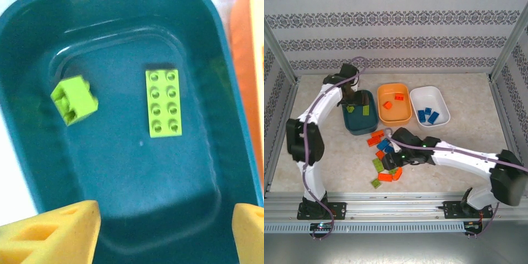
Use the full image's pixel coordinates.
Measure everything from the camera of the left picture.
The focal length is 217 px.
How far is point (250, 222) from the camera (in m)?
0.076
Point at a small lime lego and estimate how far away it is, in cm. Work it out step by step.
Pixel: (75, 100)
Edges: (63, 80), (85, 118)
Span in pixels = √((85 - 63)² + (118 - 80)²) = 44 px
Physical span ≈ 3.5 cm
Depth = focal length × physical span / span in pixels = 217 × 3.5 / 44 = 17.3 cm
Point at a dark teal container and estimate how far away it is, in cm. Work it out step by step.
Pixel: (26, 110)
Edges: (8, 132), (248, 132)
Span in pixels = 248 - 8 = 240 px
Physical span ≈ 17.0 cm
Depth = focal length × physical span / span in pixels = 217 × 17.0 / 240 = 15.4 cm
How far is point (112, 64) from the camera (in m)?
0.208
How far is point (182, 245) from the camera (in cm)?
21.8
